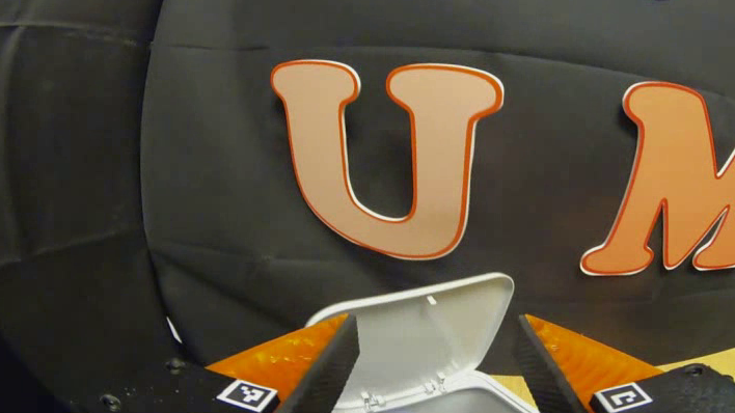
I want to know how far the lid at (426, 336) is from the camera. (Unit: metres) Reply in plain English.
Its depth is about 0.280 meters.

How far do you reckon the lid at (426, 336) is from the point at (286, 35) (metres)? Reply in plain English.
It comes to 0.474 meters.

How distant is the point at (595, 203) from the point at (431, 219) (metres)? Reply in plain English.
It comes to 0.222 meters.

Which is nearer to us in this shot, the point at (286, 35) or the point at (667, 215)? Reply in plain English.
The point at (667, 215), by the look of it.

